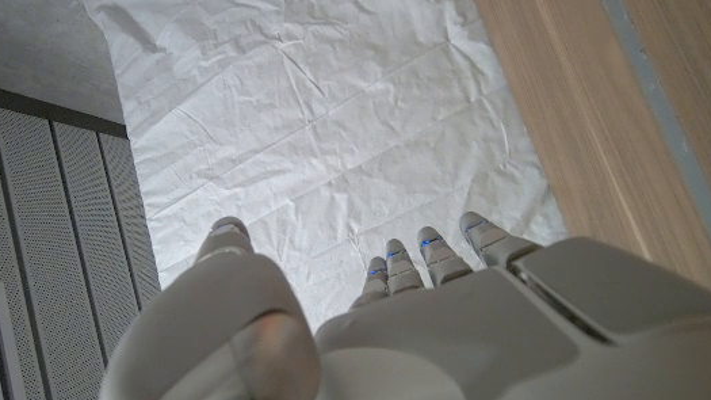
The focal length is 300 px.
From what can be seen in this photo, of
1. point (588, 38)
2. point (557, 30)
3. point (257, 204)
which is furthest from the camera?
point (257, 204)

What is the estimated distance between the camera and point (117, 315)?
3.982 feet

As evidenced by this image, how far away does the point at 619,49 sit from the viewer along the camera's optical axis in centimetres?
29.1

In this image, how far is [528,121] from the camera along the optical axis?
516 mm

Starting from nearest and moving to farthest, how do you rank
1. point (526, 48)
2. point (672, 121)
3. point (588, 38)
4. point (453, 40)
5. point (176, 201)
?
point (672, 121) < point (588, 38) < point (526, 48) < point (453, 40) < point (176, 201)

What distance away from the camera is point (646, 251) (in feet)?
1.132

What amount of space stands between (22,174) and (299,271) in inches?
50.93

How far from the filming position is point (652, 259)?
342 mm

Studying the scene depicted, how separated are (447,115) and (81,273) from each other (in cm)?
149.0

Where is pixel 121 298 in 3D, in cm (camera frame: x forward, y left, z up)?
(125.9, 107.3, -41.6)

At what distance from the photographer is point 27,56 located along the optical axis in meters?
1.029

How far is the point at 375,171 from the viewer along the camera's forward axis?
584 mm

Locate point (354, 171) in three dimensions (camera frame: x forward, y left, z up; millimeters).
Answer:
(593, 6, 50)

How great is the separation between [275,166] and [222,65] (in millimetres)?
260

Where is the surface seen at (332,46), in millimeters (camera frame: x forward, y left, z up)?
(619, 50, 282)

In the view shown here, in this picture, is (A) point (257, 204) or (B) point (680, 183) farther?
(A) point (257, 204)

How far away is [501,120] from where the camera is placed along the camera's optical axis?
54.9cm

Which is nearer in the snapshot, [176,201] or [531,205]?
[531,205]

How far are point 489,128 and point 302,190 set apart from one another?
1.179 ft

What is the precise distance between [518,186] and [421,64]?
26.2 centimetres

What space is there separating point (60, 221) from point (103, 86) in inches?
22.82

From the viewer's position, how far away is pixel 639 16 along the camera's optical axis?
0.262m
